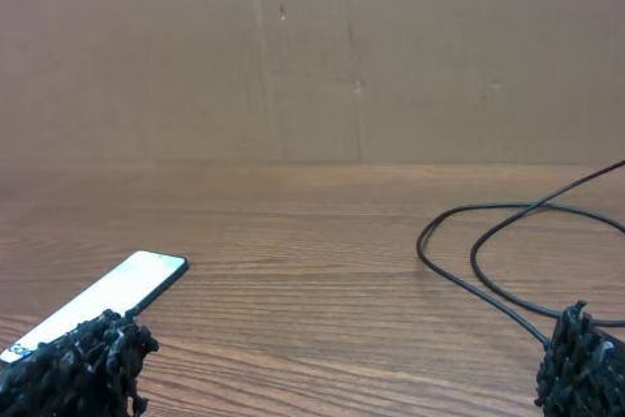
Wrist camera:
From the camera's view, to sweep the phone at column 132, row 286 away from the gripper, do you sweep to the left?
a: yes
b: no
a
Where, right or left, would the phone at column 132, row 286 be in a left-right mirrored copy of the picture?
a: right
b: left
a
